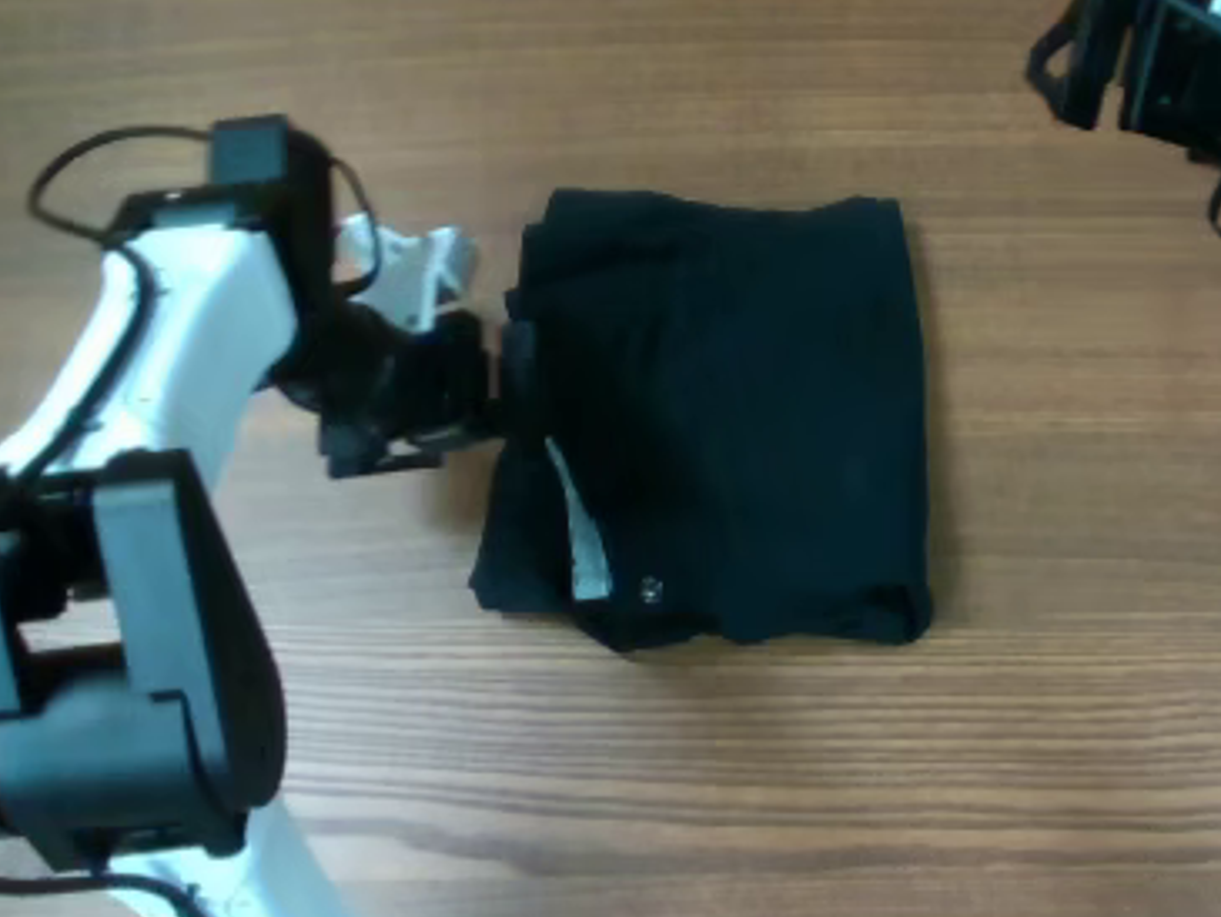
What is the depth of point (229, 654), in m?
0.504
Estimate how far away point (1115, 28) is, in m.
0.672
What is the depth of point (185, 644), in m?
0.483
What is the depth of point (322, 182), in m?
0.767
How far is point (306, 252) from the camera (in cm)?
67.5
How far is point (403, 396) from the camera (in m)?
0.792
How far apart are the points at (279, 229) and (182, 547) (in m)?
0.234
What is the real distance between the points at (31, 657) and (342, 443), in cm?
33.0
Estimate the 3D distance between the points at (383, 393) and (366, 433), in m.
0.049
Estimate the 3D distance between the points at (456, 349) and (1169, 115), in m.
0.382
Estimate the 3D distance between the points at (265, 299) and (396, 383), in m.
0.150
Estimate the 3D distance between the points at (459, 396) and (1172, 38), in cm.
39.4
